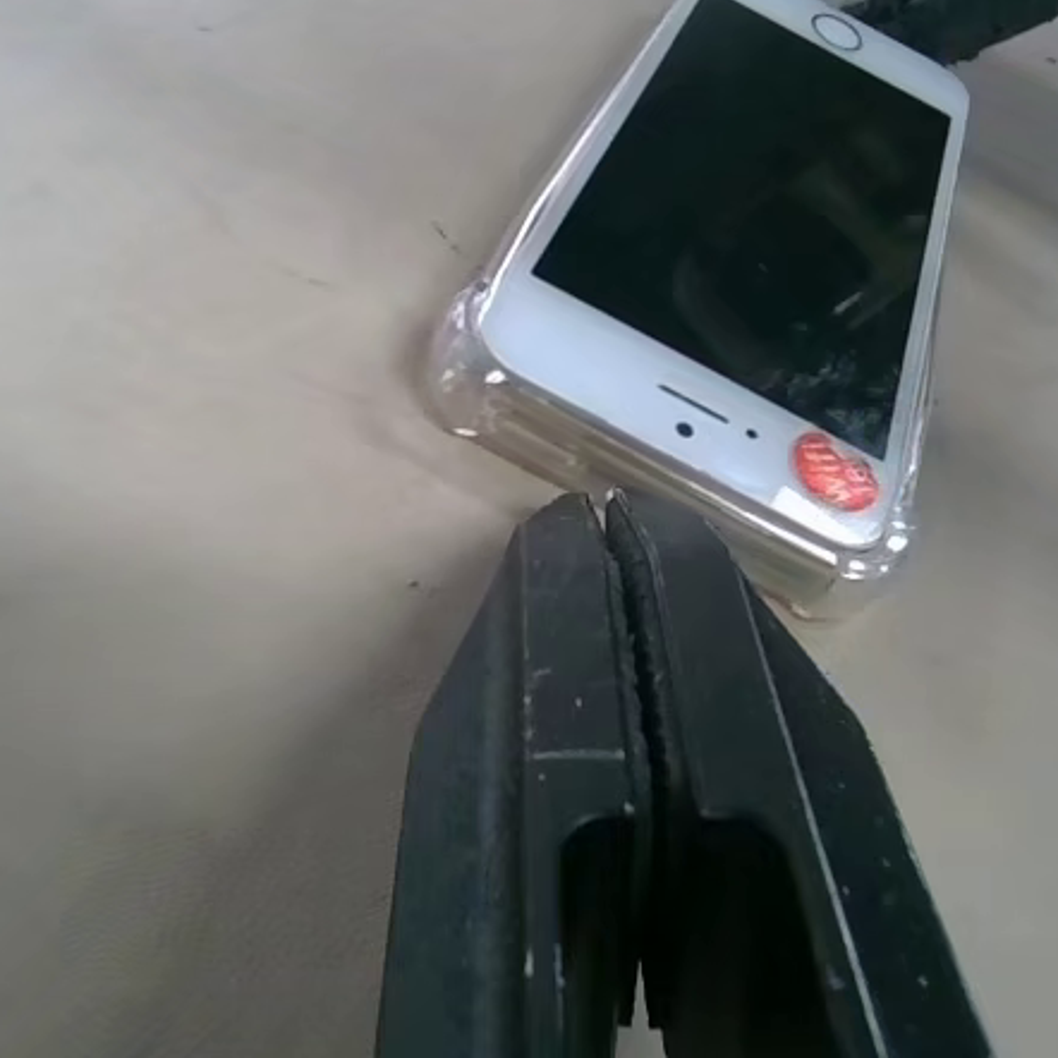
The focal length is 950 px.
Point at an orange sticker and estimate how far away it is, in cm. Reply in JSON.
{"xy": [836, 477], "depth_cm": 11.3}
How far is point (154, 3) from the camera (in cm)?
13.3
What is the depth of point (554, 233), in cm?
12.1
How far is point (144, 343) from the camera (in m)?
0.103
